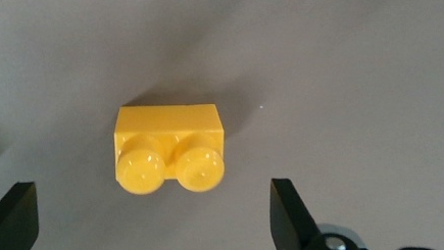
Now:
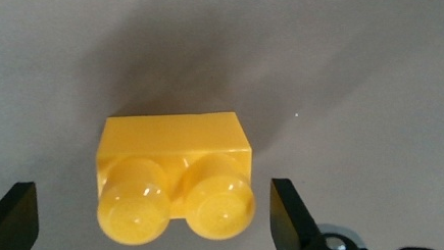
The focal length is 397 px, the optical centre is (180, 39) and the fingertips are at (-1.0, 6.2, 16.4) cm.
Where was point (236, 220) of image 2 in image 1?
[210, 178]
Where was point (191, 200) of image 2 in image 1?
[179, 164]
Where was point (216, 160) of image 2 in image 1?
[198, 138]
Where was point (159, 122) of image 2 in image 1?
[158, 111]
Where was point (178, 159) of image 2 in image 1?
[171, 137]
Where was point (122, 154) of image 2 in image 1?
[132, 133]
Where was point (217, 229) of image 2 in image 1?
[198, 184]
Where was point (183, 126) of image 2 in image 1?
[175, 113]
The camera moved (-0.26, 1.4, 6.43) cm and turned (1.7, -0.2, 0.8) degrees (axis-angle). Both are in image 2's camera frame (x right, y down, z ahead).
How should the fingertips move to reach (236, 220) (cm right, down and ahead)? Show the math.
Match in image 1: (210, 178)
Lens distortion: small
With the camera's turn undone = (210, 178) rotated by (-1.7, 0.2, -0.8) degrees = (214, 191)
Parallax in y = 191 - 220 = -29 px
Pixels from centre = 191 - 39 = 152 px
Depth = (focal length × move down - pixels from centre × move ahead) / parallax = (397 × 1.4 - 152 × 6.43) / (-29) = (555.8 - 977.36) / (-29) = -421.56 / (-29) = 14.5 cm
Right of the camera = (x - centre x) × depth / focal length = (236 - 180) × 14.5 / 397 = 2.0 cm
Down from the camera = (y - centre y) × depth / focal length = (220 - 39) × 14.5 / 397 = 6.6 cm
From the fingertips = (right, down, depth) - fingertips = (2.0, 6.6, 14.5) - (-1.0, 6.2, 16.4) = (3.0, 0.4, -1.9) cm
Between the fingers? maybe
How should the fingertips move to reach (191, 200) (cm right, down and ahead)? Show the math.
Match in image 1: (179, 164)
Lens distortion: small
With the camera's turn undone = (179, 164) rotated by (-1.7, 0.2, -0.8) degrees = (182, 177)
Parallax in y = 177 - 200 = -23 px
Pixels from centre = 177 - 39 = 138 px
Depth = (focal length × move down - pixels from centre × move ahead) / parallax = (397 × 1.4 - 138 × 6.43) / (-23) = (555.8 - 887.34) / (-23) = -331.54 / (-23) = 14.4 cm
Right of the camera = (x - centre x) × depth / focal length = (191 - 180) × 14.4 / 397 = 0.4 cm
Down from the camera = (y - centre y) × depth / focal length = (200 - 39) × 14.4 / 397 = 5.8 cm
From the fingertips = (right, down, depth) - fingertips = (0.4, 5.8, 14.4) - (-1.0, 6.2, 16.4) = (1.4, -0.4, -2.0) cm
Between the fingers? yes
